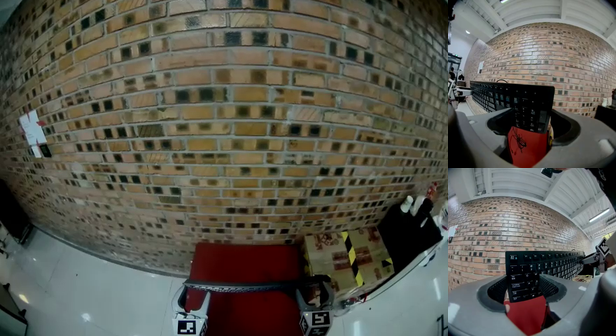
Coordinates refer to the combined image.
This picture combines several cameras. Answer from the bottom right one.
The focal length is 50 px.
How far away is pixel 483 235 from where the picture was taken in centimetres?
37.7

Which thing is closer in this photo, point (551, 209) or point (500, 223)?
point (500, 223)

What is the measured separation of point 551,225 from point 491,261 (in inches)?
41.99

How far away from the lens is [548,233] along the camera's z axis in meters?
0.751

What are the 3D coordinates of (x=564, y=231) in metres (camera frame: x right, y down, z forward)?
(0.750, -0.453, 0.997)

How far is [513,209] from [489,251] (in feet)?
2.339

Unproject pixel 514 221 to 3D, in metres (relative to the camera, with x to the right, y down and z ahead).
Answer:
(-0.215, -0.401, 0.559)

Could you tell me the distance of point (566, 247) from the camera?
881 mm

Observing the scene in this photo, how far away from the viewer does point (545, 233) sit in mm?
724

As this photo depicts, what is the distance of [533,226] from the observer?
66.2 centimetres

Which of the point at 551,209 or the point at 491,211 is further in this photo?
the point at 551,209

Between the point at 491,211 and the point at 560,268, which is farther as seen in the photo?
the point at 491,211

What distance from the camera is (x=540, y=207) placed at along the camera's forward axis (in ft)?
2.834

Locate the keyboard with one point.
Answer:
(550, 263)

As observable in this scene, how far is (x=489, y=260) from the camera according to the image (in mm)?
371

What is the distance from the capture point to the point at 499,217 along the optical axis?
1.594ft

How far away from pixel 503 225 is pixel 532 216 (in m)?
0.498

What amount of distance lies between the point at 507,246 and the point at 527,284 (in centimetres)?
46.6
